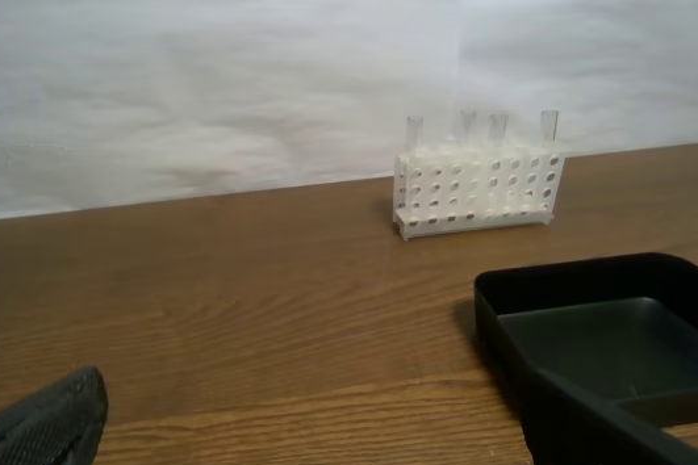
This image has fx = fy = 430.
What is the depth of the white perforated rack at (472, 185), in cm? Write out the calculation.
Physical span: about 18.5 cm
Edges: (394, 178), (562, 170)
Span in the image = sqrt((562 - 394)^2 + (178 - 170)^2) = 168 px
Distance = focal length * physical span / span in the image = 430 * 18.5 / 168 = 47.4 cm
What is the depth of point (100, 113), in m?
0.551
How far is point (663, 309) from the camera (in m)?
0.356
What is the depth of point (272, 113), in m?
0.583
